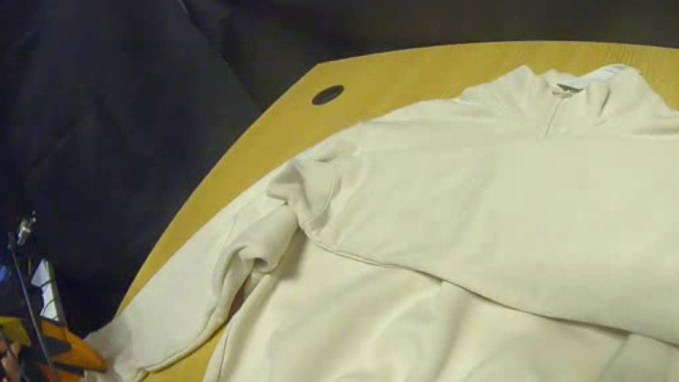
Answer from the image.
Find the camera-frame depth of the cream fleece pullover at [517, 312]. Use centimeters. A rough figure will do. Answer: 25
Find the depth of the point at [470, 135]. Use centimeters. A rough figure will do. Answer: 43
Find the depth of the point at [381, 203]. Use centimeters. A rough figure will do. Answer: 41
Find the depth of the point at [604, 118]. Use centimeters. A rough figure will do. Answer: 37
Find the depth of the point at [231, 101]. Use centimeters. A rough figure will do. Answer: 98
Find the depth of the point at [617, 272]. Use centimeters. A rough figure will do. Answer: 23
